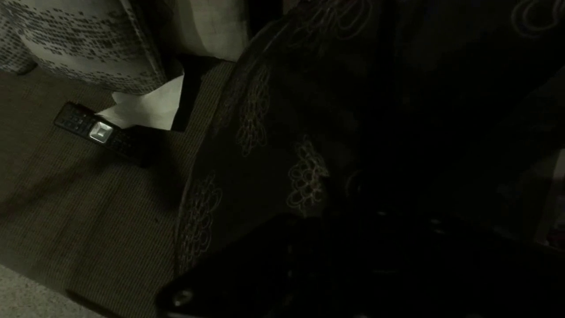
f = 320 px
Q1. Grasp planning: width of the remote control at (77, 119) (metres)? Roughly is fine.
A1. roughly 0.04 metres

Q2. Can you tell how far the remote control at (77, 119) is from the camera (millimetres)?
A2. The remote control at (77, 119) sits about 582 millimetres away.

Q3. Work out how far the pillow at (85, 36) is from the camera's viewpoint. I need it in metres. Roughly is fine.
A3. Somewhere near 0.45 metres.

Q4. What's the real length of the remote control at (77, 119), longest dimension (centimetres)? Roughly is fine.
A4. Around 18 centimetres long.

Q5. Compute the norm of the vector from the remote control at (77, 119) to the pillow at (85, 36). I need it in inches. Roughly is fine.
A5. I'd say 8 inches.

